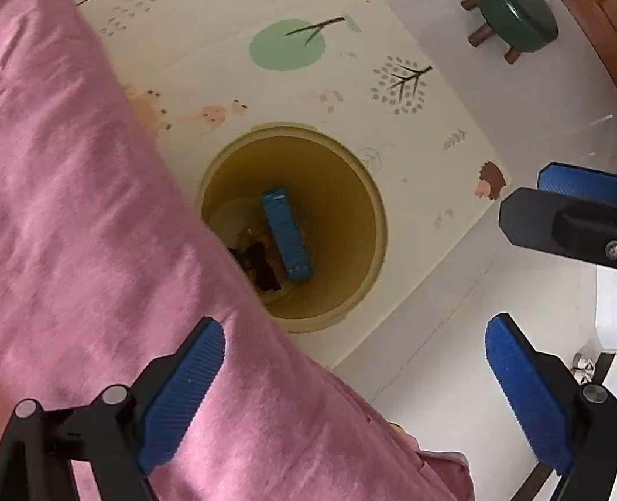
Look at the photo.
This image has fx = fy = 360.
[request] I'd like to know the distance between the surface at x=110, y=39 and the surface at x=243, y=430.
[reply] 88.0 centimeters
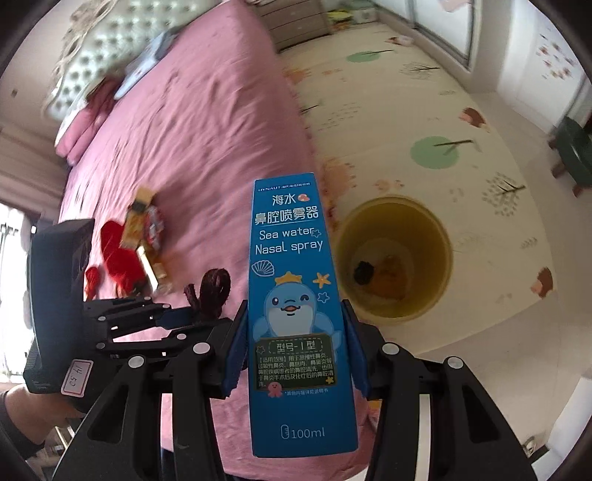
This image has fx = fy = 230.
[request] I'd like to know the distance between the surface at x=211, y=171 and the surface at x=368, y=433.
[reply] 51.7 centimeters
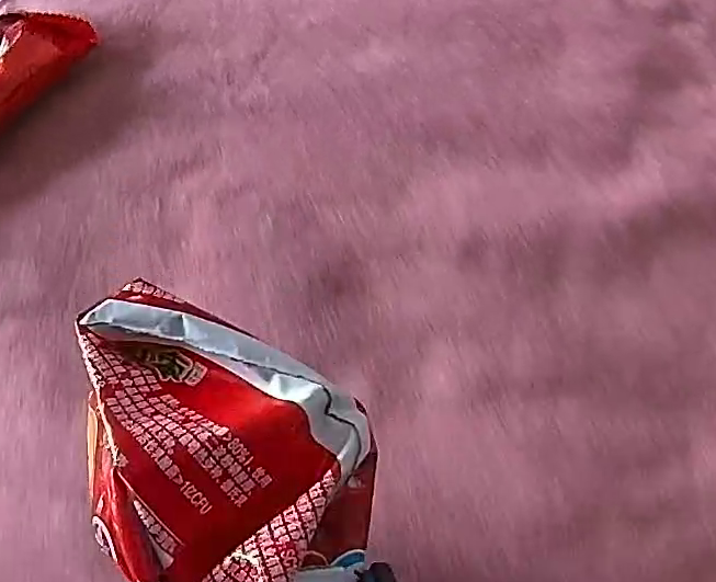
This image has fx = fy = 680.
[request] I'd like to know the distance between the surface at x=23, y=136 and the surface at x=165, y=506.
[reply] 18.2 centimeters
